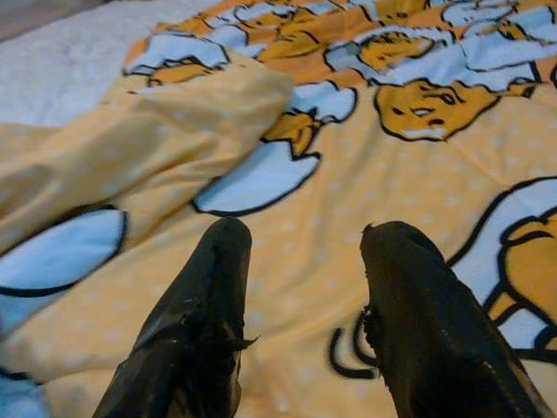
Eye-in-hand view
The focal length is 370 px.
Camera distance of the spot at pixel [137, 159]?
12.9 in
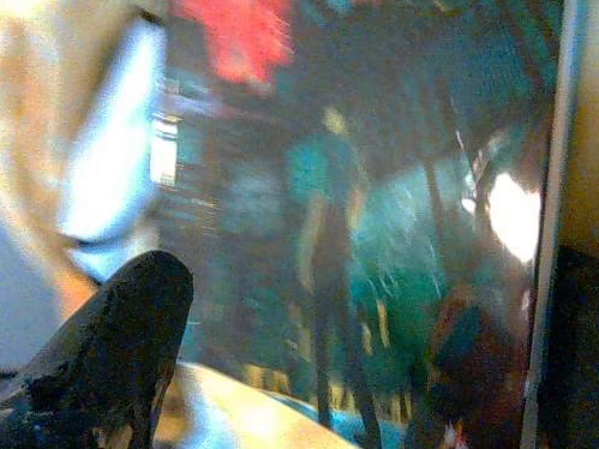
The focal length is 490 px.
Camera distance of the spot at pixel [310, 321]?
4.5 in
